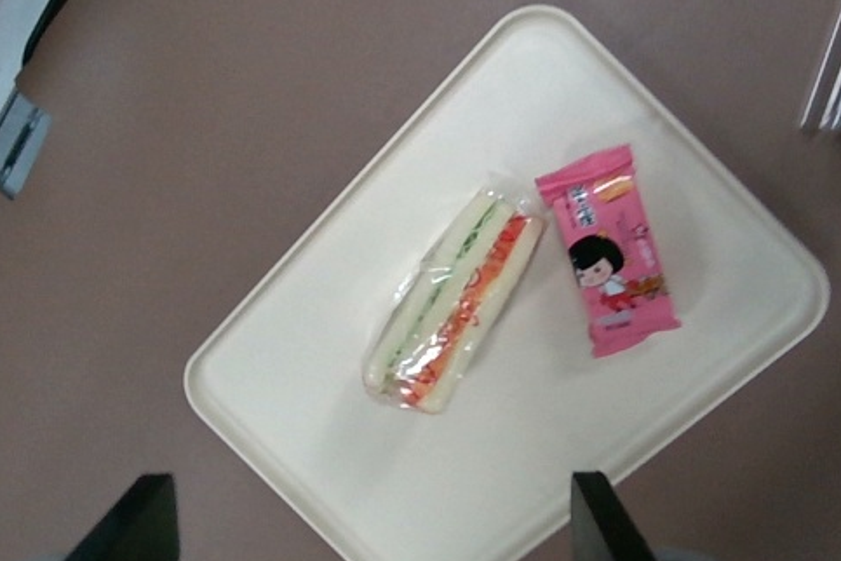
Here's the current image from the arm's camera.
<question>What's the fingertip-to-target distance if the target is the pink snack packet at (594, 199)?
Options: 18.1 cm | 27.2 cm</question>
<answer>27.2 cm</answer>
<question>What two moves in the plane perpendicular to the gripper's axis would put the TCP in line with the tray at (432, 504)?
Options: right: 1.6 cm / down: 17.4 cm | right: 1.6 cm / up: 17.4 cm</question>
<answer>right: 1.6 cm / down: 17.4 cm</answer>
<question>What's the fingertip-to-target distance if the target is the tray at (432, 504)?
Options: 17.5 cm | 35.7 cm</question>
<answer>35.7 cm</answer>
